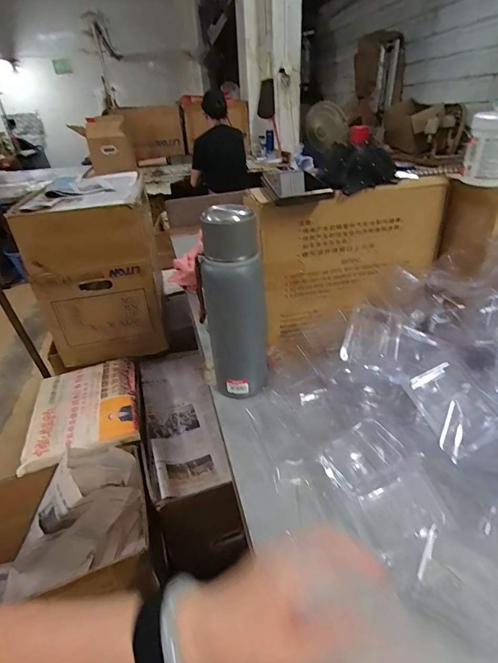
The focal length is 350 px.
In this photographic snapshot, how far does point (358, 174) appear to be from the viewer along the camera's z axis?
0.467 m

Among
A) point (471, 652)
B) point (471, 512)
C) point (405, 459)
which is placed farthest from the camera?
point (405, 459)

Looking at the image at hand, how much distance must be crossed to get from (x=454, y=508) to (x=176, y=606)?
29.0cm

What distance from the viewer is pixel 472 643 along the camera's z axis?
0.283 m

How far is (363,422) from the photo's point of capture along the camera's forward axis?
1.471 feet

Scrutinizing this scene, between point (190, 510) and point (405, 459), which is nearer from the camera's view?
point (405, 459)

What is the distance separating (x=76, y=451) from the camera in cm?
83.9

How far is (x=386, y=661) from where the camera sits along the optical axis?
281 mm

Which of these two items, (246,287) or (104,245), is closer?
(246,287)

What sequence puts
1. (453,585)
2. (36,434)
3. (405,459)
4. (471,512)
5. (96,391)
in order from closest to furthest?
(453,585), (471,512), (405,459), (36,434), (96,391)

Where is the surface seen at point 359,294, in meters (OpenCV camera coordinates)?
(0.181, -0.060, 0.574)

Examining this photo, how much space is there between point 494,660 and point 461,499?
0.426 feet

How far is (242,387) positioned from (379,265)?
0.287m

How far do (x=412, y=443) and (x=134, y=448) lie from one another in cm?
71.1

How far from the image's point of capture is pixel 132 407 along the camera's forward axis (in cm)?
94.9

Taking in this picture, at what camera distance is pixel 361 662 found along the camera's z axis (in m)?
0.282

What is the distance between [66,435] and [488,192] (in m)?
0.996

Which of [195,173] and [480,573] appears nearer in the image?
[480,573]

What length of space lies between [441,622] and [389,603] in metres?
0.041

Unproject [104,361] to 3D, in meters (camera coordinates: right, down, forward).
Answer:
(-0.485, 0.099, 1.176)

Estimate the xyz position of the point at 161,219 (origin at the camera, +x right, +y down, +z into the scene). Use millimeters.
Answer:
(-673, -867, 2711)

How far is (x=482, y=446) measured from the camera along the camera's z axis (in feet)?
1.293

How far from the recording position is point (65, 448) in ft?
2.790
